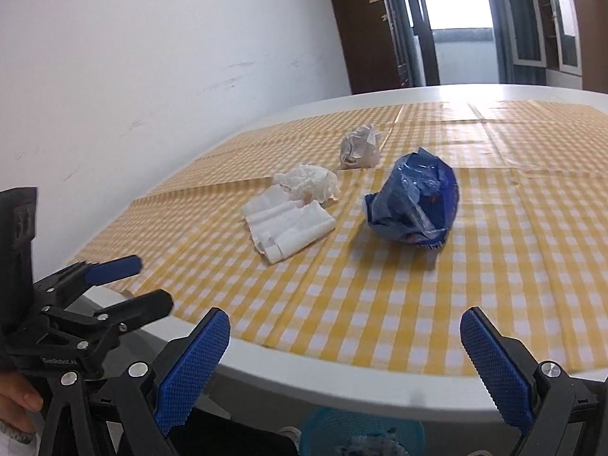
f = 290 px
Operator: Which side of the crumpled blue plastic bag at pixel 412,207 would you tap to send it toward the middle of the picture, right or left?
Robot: Right
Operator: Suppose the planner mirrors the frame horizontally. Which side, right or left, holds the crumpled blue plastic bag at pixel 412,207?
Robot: Left
